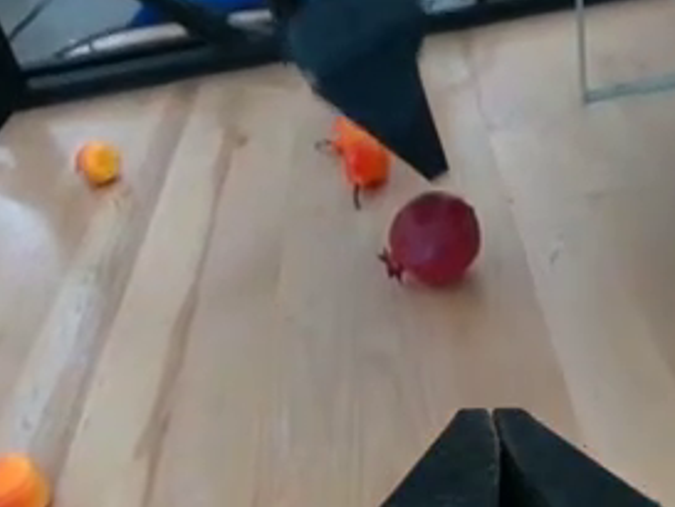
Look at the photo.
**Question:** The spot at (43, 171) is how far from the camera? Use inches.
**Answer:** ~26.3 inches.

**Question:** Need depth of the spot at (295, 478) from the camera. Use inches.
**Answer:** ~13.5 inches.

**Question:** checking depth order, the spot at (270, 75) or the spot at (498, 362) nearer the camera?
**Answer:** The spot at (498, 362).

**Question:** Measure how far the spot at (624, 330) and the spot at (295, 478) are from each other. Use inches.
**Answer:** ~6.7 inches.

